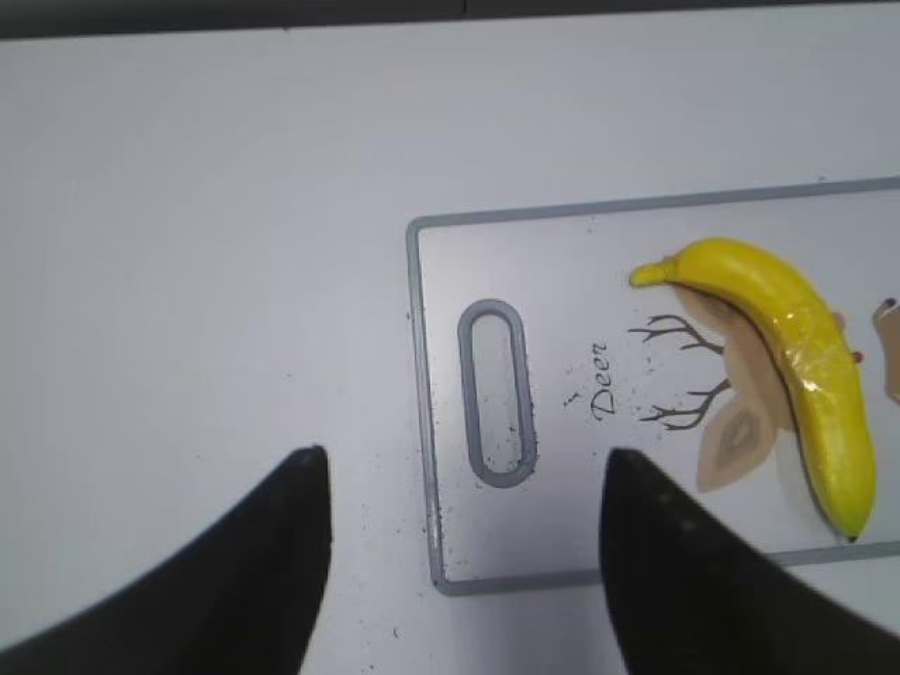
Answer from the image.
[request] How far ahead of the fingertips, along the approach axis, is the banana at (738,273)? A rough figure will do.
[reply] ~11 inches
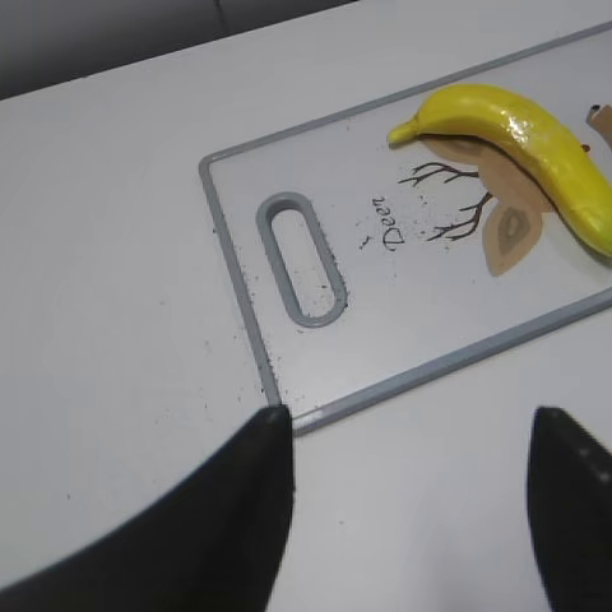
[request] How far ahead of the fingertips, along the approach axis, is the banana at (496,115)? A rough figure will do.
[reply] ~13 inches
